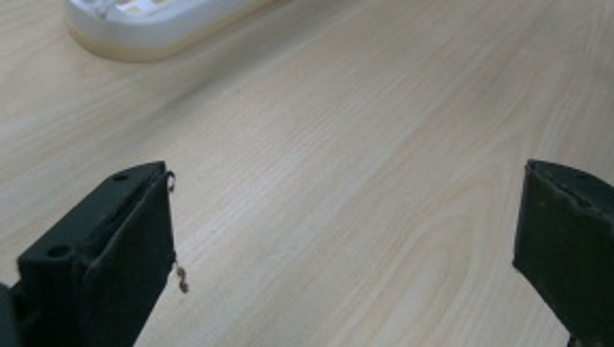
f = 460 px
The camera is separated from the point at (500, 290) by 20.3 cm.
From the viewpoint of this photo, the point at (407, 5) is 32.2 cm away.
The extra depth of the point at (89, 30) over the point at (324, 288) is 3.2 cm.
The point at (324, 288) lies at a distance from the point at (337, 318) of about 1.2 cm.
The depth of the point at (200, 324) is 16.4 cm.
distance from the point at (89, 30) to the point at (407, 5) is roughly 21.2 cm
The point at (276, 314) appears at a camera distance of 17.3 cm.
